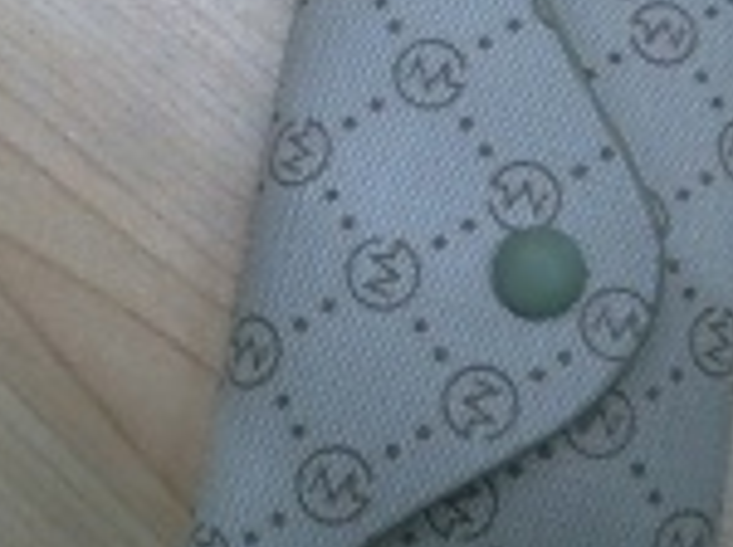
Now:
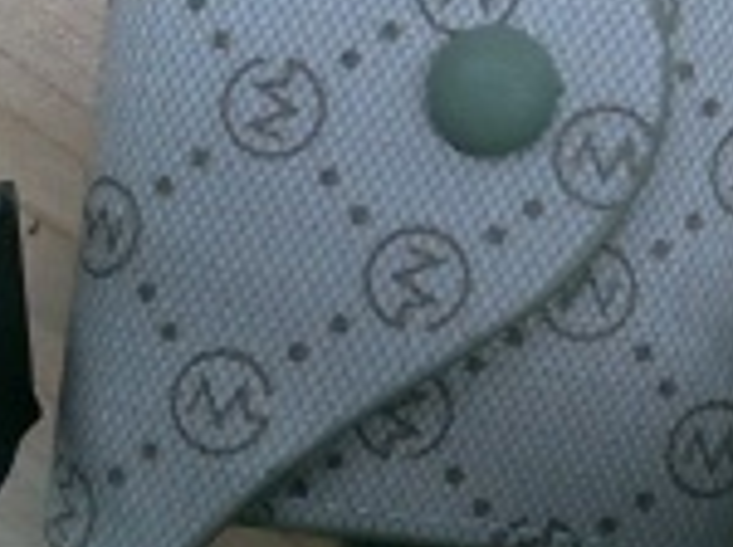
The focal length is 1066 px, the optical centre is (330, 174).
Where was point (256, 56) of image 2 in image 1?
[373, 236]
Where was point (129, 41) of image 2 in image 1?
[278, 218]
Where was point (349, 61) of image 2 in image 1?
[438, 244]
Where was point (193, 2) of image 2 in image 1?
[329, 194]
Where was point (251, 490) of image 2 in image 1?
out of view
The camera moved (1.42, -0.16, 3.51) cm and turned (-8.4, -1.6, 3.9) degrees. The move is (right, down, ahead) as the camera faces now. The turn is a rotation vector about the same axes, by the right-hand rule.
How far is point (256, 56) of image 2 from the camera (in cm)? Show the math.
Same point in image 1: (373, 236)
Lens distortion: small
Without the rotation = (373, 236) rotated by (8.4, 1.6, -3.9) degrees = (402, 75)
Parallax in x = 402 − 256 = 146 px
Pixels from centre = 402 − 330 = 72 px
Depth = (focal length × move right − pixels from centre × move ahead) ÷ parallax = (1066 × 1.42 − 72 × 3.51) ÷ 146 = (1513.72 − 252.72) ÷ 146 = 1261 ÷ 146 = 8.6 cm
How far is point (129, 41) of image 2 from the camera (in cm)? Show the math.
Same point in image 1: (278, 218)
Lens distortion: small
Without the rotation = (278, 218) rotated by (8.4, 1.6, -3.9) degrees = (305, 64)
Parallax in x = 305 − 129 = 176 px
Pixels from centre = 305 − 330 = -25 px
Depth = (focal length × move right − pixels from centre × move ahead) ÷ parallax = (1066 × 1.42 − (-25) × 3.51) ÷ 176 = (1513.72 − (-87.75)) ÷ 176 = 1601.47 ÷ 176 = 9.1 cm
